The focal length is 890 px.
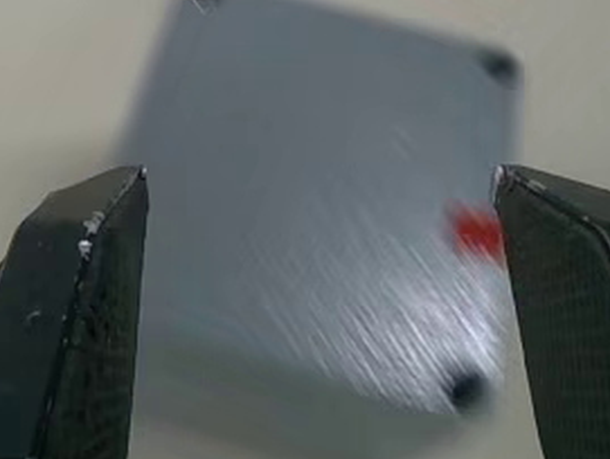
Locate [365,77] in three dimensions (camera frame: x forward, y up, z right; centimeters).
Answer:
(16.4, 2.8, 1.1)

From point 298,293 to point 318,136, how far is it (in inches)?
1.18

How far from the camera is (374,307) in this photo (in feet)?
0.47

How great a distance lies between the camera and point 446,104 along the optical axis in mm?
164

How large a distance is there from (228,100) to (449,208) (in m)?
0.04

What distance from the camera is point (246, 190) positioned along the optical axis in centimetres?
15.0

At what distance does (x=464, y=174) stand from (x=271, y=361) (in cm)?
4.8

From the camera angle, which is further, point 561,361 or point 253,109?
point 253,109

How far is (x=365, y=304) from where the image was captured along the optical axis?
0.471 ft

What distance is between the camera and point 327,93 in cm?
16.1

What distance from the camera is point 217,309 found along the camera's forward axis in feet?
0.46

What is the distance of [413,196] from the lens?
6.05 inches

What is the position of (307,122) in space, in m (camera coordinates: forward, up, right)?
(0.158, 0.019, 0.000)

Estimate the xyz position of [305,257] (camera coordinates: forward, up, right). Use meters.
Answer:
(0.146, -0.004, 0.000)

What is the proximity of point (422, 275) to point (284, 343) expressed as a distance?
1.00 inches

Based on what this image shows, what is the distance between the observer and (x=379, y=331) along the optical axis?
0.466 ft

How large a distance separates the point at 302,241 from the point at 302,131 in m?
0.02

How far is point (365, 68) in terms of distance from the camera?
165mm

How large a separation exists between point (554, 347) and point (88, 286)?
0.143 feet

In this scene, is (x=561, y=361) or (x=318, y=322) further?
(x=318, y=322)
